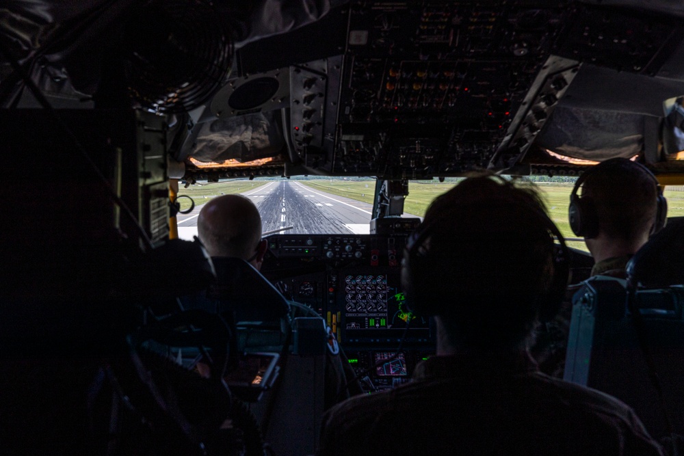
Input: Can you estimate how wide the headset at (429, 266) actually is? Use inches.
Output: About 8.3in
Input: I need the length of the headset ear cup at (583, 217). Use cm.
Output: About 9.0cm
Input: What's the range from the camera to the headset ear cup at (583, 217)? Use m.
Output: About 1.361m
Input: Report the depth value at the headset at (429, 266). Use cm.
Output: About 84.6cm
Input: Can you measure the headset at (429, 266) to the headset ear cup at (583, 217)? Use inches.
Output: About 25.2in
